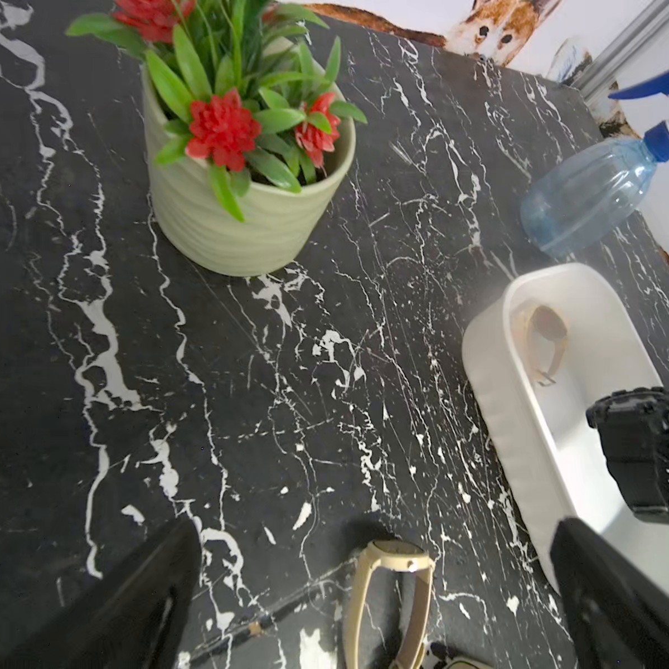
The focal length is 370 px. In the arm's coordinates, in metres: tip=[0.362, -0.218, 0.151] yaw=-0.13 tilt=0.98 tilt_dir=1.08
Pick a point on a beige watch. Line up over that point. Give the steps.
Beige watch: at (391, 553)
Where the gripper would land: (263, 522)
Error right in the picture ≈ 0.067 m
Error up in the picture ≈ -0.016 m
Picture right, in the arm's axes = (cos(yaw), sin(yaw)) = (cos(-0.13), sin(-0.13)) = (0.992, -0.130)
Picture up, in the arm's axes = (-sin(yaw), cos(yaw)) = (0.130, 0.992)
Move = error right × picture right + error up × picture up = 0.067 × (0.992, -0.130) + (-0.016) × (0.130, 0.992) = (0.064, -0.025) m
New position = tip + move = (0.362, -0.218) + (0.064, -0.025) = (0.426, -0.243) m
Distance to move = √(0.064² + (-0.025)²) = 0.069 m
Lined up to begin with (within 0.02 m)? 0.069 ≥ 0.02, so no
